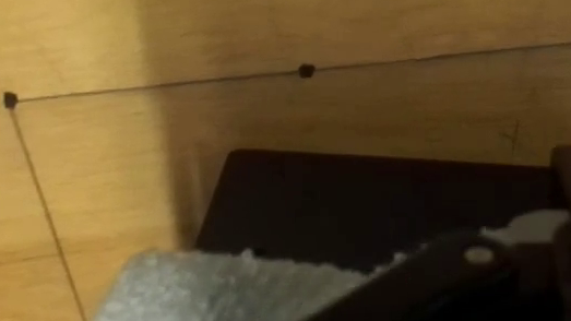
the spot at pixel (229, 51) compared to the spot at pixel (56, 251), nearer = spot at pixel (229, 51)
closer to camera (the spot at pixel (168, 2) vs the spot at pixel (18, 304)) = spot at pixel (168, 2)
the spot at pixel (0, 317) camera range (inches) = 13.4
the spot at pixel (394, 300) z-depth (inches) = 4.3
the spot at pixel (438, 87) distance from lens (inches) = 11.1
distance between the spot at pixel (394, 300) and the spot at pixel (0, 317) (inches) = 10.4
